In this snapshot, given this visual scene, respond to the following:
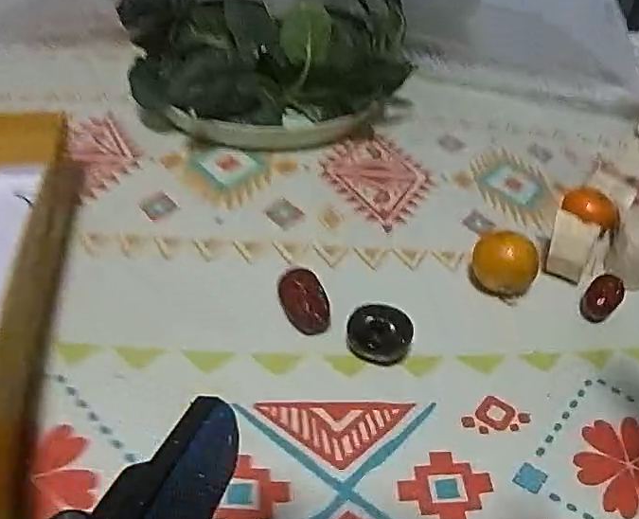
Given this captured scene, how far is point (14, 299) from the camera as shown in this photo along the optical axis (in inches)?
8.34

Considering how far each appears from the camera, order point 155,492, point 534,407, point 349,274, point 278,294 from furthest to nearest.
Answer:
point 349,274 > point 278,294 > point 534,407 > point 155,492

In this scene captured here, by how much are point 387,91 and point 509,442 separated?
24.6 cm

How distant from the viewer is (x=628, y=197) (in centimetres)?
33.0

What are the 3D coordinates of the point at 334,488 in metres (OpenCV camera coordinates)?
(0.003, 0.086, 0.210)

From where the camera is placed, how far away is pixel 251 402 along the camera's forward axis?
236 millimetres

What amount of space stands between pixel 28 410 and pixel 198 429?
15.5 centimetres

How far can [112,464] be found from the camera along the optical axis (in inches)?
8.17

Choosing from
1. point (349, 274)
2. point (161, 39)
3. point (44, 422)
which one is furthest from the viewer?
point (161, 39)

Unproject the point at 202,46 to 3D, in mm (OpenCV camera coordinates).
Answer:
(-84, -140, 369)

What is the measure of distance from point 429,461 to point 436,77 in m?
0.35

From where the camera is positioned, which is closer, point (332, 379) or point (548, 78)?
point (332, 379)

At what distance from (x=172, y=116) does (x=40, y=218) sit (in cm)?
13.8

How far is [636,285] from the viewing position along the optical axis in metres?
0.30

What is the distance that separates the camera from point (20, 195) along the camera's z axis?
30.9 cm

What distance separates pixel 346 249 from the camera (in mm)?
310

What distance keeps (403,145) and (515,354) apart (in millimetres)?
182

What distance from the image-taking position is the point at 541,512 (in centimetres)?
20.3

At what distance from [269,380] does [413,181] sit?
0.570 feet

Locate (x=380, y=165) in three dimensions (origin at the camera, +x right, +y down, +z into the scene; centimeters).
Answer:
(3.8, -6.1, 37.1)

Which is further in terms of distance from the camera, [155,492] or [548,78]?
[548,78]

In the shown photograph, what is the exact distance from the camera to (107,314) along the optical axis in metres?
0.26

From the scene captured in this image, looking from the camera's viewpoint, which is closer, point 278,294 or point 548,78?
point 278,294
